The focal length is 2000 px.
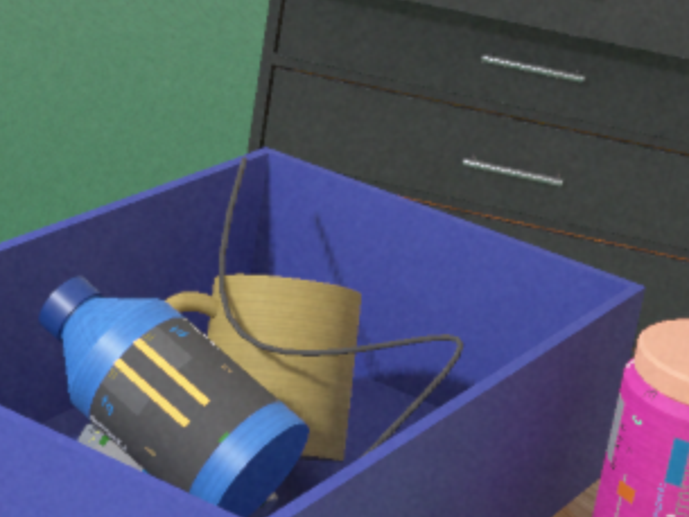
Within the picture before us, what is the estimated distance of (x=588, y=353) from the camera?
1071 millimetres

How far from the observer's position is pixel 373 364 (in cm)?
122.2

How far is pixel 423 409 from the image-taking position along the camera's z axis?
1198mm

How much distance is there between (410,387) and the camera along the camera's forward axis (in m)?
1.212

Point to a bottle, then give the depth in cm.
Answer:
(172, 398), 91.2 cm

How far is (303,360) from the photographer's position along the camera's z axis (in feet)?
3.434

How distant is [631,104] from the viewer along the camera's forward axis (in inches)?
115.52

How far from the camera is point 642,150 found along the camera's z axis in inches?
116.33

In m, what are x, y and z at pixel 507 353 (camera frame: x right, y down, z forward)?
(0.095, 0.055, 1.169)

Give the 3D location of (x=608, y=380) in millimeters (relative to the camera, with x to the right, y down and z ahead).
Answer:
(147, 68, 1114)

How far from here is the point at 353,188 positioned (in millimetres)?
1197
